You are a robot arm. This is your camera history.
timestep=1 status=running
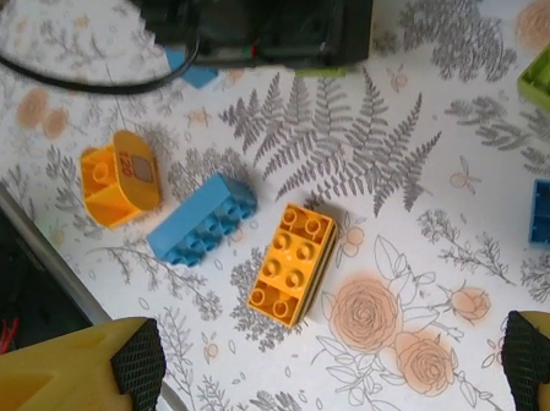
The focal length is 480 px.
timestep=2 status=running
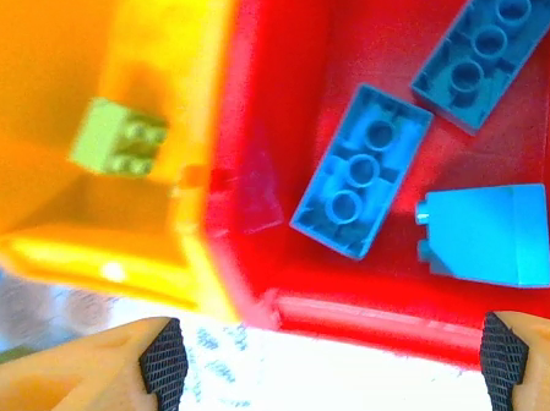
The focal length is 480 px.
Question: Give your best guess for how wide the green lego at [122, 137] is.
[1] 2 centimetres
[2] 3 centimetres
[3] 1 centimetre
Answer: 2

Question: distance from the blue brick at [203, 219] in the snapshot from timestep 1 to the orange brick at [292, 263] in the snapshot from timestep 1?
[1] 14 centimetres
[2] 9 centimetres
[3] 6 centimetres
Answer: 3

